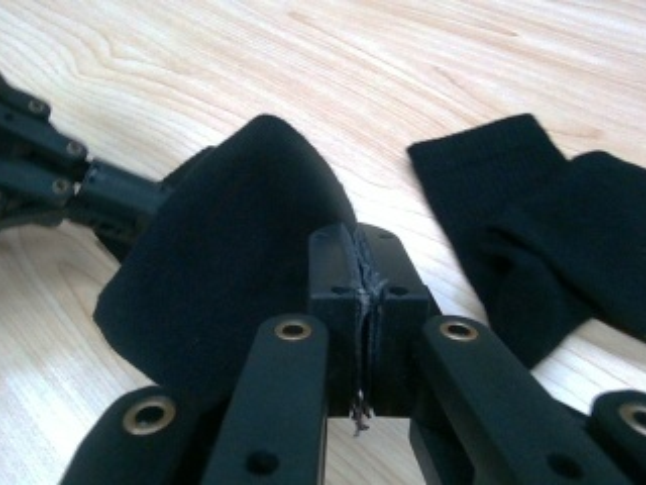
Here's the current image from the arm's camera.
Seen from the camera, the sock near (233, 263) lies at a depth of 13.4 cm.
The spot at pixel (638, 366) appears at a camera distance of 16.7 cm.
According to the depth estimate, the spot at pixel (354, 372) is 8.3 cm from the camera.
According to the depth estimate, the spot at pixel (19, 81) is 28.7 cm from the camera.
